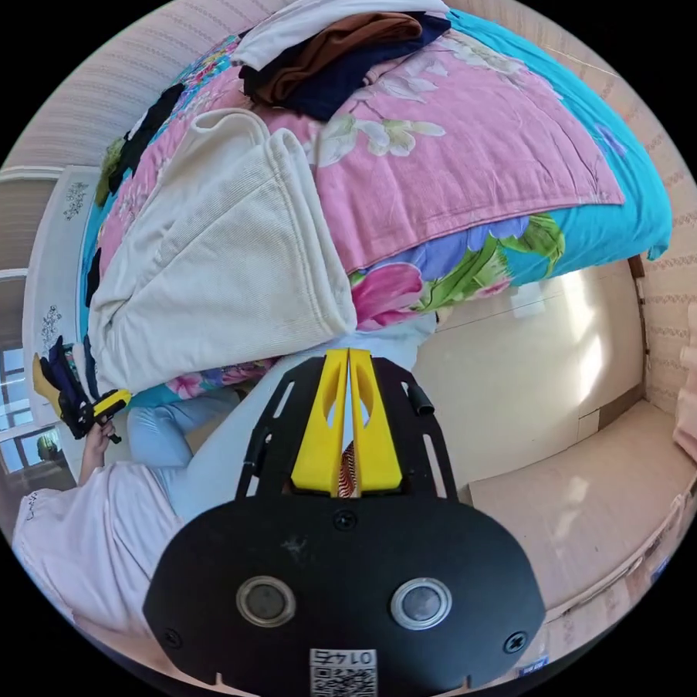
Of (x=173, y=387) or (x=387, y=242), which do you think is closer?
(x=387, y=242)

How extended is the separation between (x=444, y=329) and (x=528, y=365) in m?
0.409

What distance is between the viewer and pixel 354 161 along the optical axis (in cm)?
20.6

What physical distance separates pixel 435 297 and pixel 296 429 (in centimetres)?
25.4

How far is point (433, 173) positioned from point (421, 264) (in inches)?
4.32

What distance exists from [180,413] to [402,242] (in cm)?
97.7

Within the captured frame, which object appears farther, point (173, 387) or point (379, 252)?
point (173, 387)

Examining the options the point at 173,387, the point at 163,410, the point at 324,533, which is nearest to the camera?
the point at 324,533

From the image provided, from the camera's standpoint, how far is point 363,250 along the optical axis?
0.773 feet

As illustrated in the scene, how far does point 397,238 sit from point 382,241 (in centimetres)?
1.7

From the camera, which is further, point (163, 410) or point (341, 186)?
point (163, 410)

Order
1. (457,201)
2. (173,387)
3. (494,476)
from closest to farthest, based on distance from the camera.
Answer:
1. (457,201)
2. (173,387)
3. (494,476)

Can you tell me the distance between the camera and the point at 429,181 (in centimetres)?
18.9

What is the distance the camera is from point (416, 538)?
39 millimetres

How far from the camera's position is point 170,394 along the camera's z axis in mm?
479

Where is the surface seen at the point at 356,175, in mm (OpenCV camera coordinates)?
(10, -204, 210)

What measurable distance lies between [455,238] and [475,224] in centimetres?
2.8

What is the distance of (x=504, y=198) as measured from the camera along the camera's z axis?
0.553 ft

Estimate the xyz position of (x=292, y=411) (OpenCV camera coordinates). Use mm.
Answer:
(-22, 25, 81)

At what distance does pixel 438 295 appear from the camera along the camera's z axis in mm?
263

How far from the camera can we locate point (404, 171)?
0.639 ft

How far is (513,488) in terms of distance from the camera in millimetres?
668

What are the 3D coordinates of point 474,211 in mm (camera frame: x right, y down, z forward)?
(137, -147, 185)
